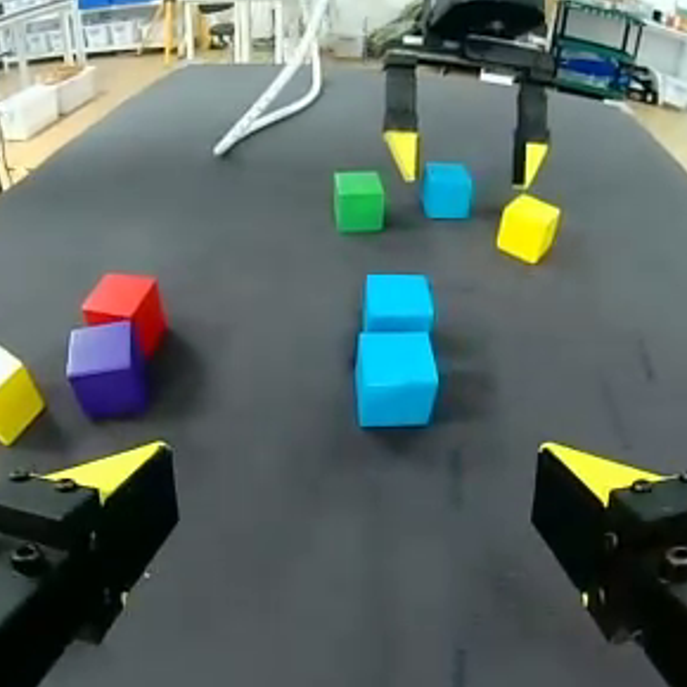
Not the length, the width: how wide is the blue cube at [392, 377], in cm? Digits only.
3.2

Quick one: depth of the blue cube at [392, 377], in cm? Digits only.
19.6

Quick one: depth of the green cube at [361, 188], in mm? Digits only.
323

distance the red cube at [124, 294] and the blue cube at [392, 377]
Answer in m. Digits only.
0.133

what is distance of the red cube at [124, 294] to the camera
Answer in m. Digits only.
0.221

